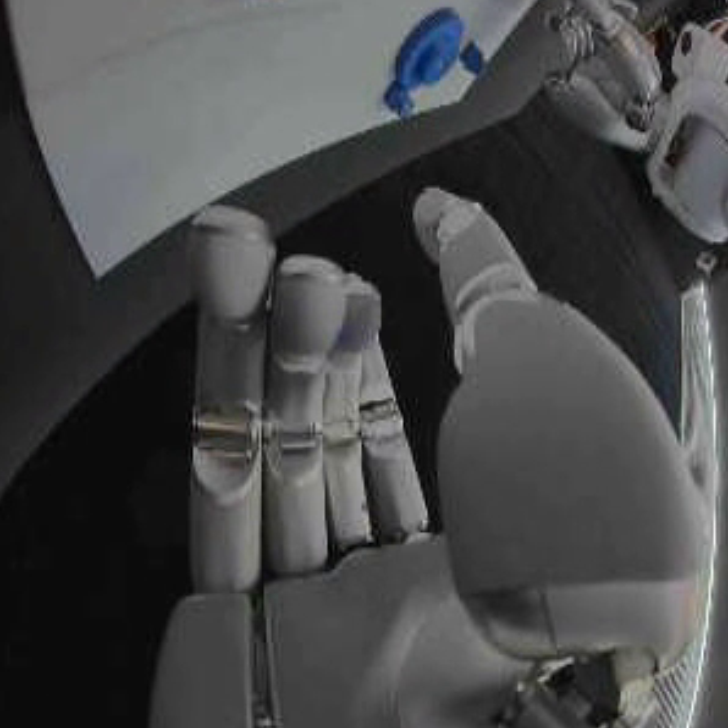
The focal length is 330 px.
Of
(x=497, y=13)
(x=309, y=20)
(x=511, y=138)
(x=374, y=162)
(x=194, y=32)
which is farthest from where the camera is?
(x=511, y=138)

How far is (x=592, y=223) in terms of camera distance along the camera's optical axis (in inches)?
52.48

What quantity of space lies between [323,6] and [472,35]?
18.3 centimetres

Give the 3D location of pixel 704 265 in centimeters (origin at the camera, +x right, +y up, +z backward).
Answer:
(266.3, 62.9, -163.2)

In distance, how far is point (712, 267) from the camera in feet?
5.245

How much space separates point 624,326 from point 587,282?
38.6 cm

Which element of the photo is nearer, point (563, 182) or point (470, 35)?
point (470, 35)

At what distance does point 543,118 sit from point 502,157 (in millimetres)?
506

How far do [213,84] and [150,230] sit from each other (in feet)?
0.270

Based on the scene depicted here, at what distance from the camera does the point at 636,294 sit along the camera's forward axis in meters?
1.468

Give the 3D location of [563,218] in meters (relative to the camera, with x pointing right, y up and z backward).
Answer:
(0.869, 0.525, -1.224)

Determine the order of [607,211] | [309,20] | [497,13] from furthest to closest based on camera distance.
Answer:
[607,211], [497,13], [309,20]

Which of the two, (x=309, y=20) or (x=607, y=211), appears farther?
(x=607, y=211)

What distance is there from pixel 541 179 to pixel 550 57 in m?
0.893

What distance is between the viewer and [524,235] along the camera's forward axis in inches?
43.08

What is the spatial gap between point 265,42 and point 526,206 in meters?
1.263

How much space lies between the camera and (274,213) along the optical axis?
28.8cm

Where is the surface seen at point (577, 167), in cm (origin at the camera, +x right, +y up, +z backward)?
(108.7, 83.7, -135.3)

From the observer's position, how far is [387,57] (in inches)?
7.56

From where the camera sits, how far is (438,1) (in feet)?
0.540

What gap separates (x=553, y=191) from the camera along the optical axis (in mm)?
1218

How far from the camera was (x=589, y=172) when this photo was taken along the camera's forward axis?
1.410 metres
